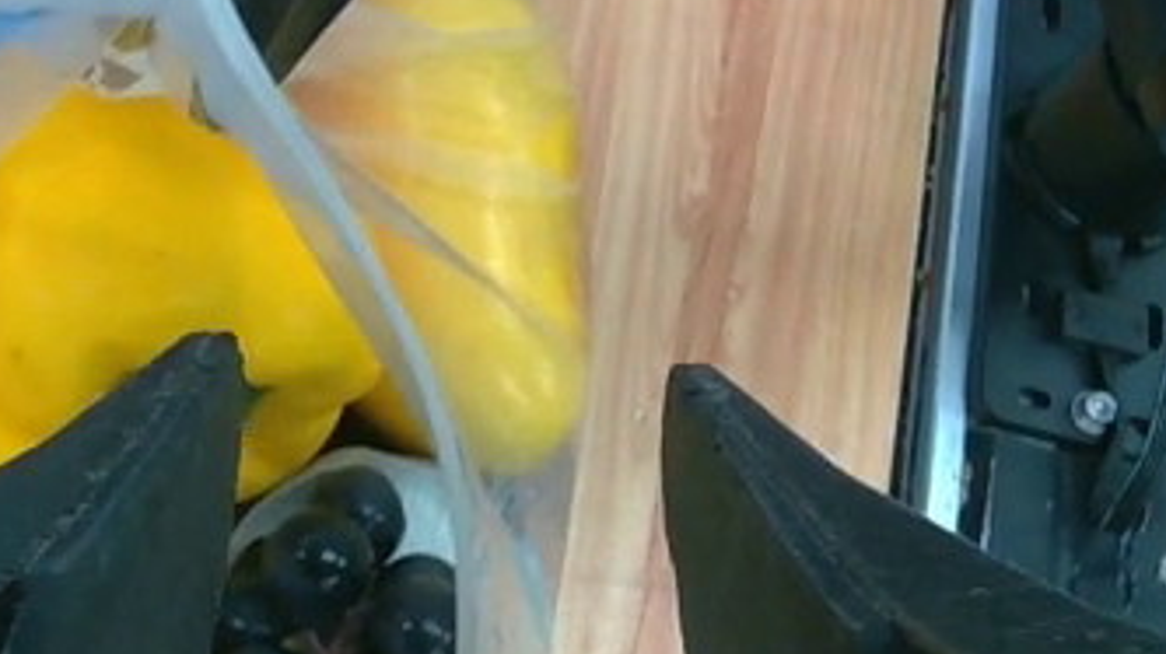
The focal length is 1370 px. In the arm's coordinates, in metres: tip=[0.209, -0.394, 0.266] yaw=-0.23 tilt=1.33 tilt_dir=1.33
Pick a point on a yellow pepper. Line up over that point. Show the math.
Yellow pepper: pixel (124, 229)
Where the gripper would land: (403, 556)
Offset right in the image ≈ -0.046 m
Offset up in the image ≈ 0.037 m
Image right, in the arm's axes = (cos(yaw), sin(yaw)) = (cos(-0.23), sin(-0.23)) = (0.974, -0.228)
Image up, in the arm's axes = (-sin(yaw), cos(yaw)) = (0.228, 0.974)
Move = offset right × image right + offset up × image up = -0.046 × (0.974, -0.228) + 0.037 × (0.228, 0.974) = (-0.036, 0.047) m
Goal = tip + move = (0.209, -0.394) + (-0.036, 0.047) = (0.173, -0.347) m
Length of the move = √((-0.036)² + 0.047²) = 0.059 m
Already lined up (within 0.02 m)? 0.059 ≥ 0.02, so no
